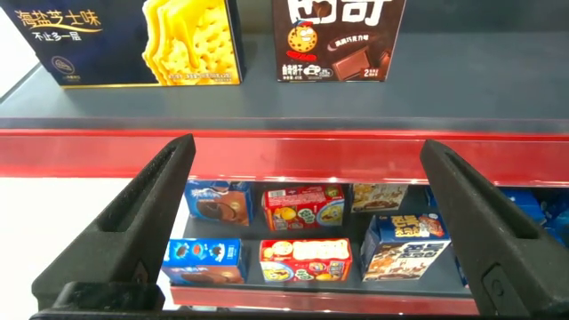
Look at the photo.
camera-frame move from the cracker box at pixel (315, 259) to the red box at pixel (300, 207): 0.018 meters left, 0.069 meters up and 0.064 meters forward
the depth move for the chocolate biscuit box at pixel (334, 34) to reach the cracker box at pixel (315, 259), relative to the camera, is farther
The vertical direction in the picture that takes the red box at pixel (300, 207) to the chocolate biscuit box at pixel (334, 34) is up.
